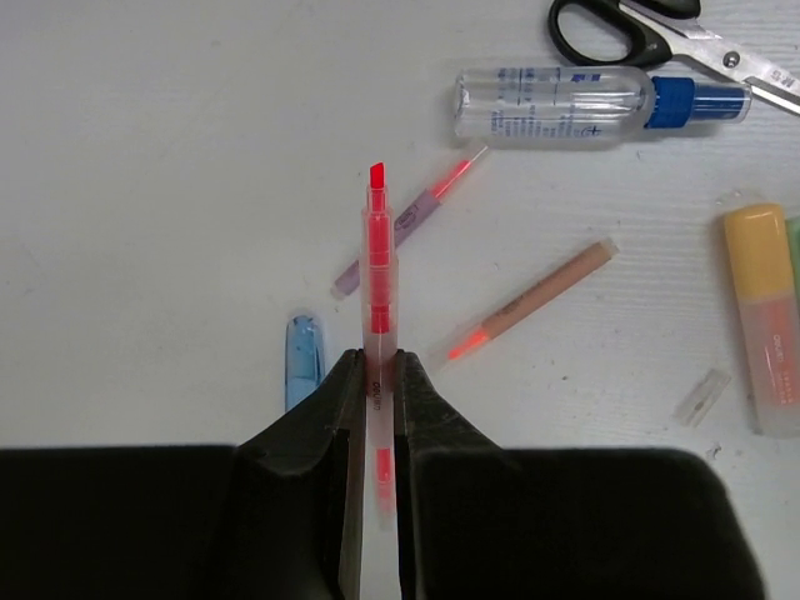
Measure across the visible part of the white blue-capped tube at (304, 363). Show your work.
True size: about 2.3 cm
Edge pixels: (285, 363), (324, 363)
Size in the image = 324 - 285 = 39 px
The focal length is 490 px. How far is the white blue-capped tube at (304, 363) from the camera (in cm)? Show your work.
Distance from the camera = focal length * true size / size in the image = 490 * 2.3 / 39 = 28.9 cm
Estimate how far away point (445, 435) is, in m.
0.083
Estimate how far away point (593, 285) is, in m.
0.260
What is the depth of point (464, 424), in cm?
9.0
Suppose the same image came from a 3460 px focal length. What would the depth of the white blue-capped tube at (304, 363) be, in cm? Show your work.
Distance from the camera = focal length * true size / size in the image = 3460 * 2.3 / 39 = 204.1 cm
